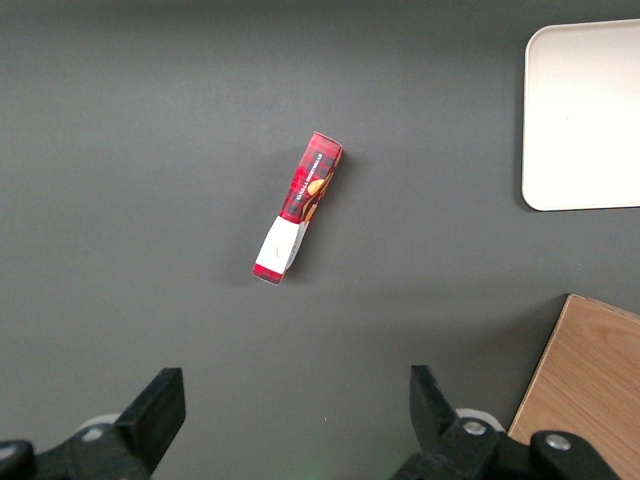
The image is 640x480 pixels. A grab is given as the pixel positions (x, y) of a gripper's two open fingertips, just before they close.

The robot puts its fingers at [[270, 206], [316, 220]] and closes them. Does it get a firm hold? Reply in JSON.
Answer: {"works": true}

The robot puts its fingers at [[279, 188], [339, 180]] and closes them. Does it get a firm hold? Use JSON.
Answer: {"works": true}

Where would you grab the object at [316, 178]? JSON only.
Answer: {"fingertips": [[277, 202], [312, 219]]}

